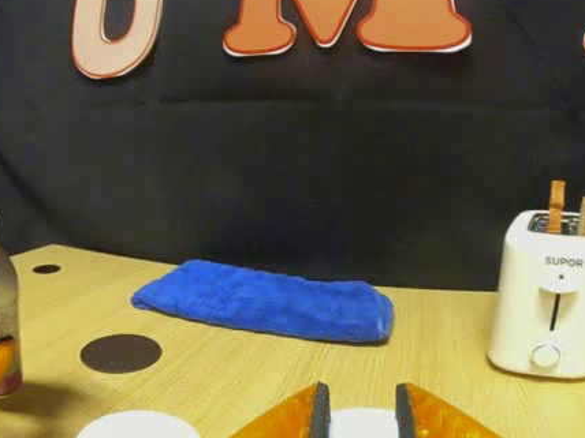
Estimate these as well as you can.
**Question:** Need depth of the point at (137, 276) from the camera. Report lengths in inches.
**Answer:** 28.2 in.

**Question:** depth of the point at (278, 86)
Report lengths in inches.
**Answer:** 24.2 in.

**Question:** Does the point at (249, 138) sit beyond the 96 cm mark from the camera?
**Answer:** Nope.

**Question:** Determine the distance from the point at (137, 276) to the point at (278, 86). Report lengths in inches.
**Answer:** 16.7 in.

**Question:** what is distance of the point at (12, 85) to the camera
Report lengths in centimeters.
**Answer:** 87.2 cm.

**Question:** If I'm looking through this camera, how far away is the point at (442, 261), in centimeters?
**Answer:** 60.1 cm.

